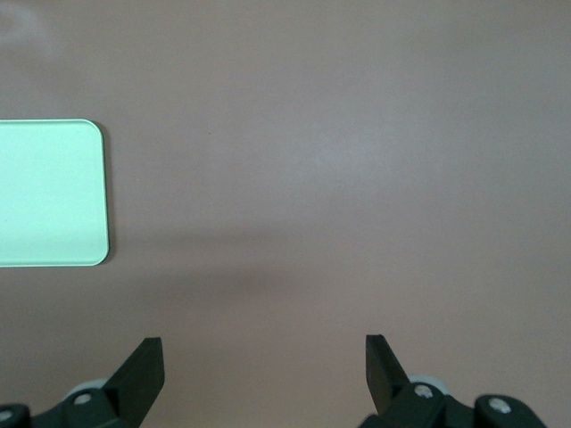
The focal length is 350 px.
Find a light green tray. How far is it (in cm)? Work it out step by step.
Location: (52, 173)
Endpoints: (54, 120), (54, 265)
Apparent size = 265 - 120 = 145 px
Actual size ≈ 26.5 cm
Distance = focal length · actual size / apparent size = 350 · 26.5 / 145 = 64.0 cm
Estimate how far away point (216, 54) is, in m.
0.607
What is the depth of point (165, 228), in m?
0.637
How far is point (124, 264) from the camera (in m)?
0.643
